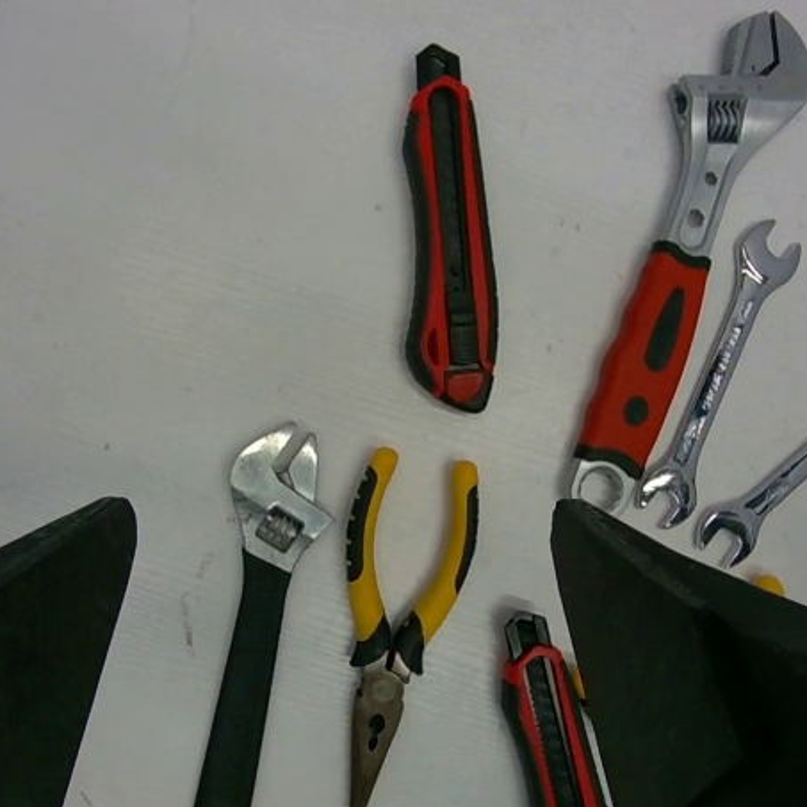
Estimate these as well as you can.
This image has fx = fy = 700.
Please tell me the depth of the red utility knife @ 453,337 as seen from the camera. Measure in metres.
The depth is 0.299 metres.
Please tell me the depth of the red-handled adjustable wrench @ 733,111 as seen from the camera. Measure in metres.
The depth is 0.320 metres.
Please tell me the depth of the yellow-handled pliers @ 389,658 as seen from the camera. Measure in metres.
The depth is 0.304 metres.
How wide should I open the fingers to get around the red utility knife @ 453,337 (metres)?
Something like 0.031 metres.
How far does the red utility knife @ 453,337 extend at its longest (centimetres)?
15.6 centimetres, roughly.
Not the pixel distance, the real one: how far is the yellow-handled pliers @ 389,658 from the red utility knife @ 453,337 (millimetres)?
Around 142 millimetres, point to point.
